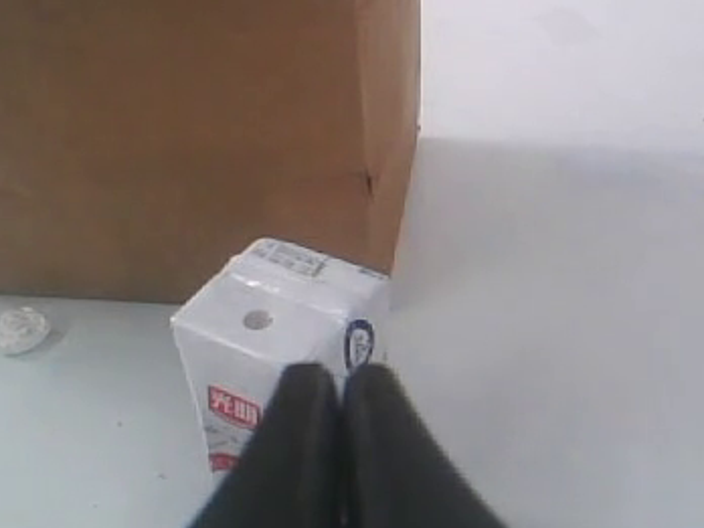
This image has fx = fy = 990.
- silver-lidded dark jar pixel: Not in frame.
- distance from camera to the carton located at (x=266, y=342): 26.6 centimeters.
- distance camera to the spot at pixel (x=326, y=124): 35.6 centimeters.
